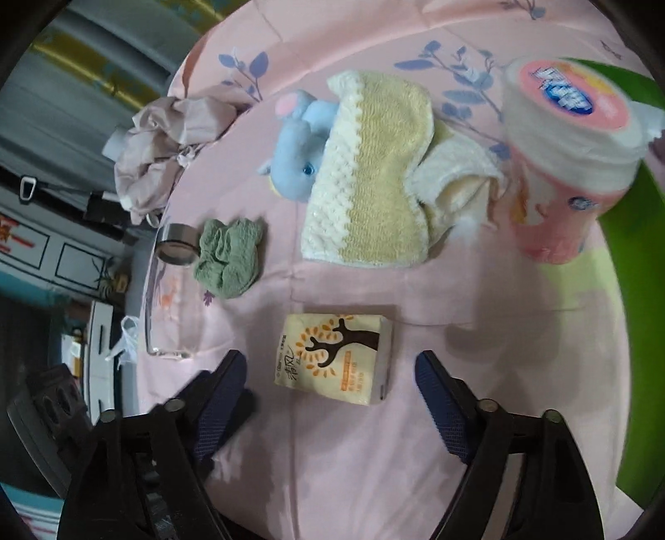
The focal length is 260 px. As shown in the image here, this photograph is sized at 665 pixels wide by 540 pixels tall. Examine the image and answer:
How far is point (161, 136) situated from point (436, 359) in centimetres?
60.1

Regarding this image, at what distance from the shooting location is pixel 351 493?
5.25 inches

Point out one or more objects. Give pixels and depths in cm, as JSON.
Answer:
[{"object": "pink printed bedsheet", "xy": [353, 457], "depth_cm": 14.3}, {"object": "green scrunchie", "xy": [229, 264], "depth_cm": 24.2}, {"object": "tissue pack", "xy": [335, 359], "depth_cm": 14.5}]

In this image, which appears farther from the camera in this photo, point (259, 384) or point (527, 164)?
point (259, 384)

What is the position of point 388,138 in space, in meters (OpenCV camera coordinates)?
(0.036, -0.090, 0.137)

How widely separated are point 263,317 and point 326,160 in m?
0.14

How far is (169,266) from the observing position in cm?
35.5

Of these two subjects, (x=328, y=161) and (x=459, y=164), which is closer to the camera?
(x=459, y=164)

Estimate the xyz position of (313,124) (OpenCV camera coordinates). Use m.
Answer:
(-0.013, -0.122, 0.169)

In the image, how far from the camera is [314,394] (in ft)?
0.56

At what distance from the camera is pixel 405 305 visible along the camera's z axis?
158 millimetres

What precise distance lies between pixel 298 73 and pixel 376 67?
0.661ft

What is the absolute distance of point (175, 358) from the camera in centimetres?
26.7

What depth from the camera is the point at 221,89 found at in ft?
1.27

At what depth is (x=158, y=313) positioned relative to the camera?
337 millimetres

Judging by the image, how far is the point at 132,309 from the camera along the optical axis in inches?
58.96

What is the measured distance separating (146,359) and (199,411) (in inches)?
14.94

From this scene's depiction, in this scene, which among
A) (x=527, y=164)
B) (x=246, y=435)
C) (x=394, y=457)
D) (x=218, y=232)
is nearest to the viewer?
(x=527, y=164)
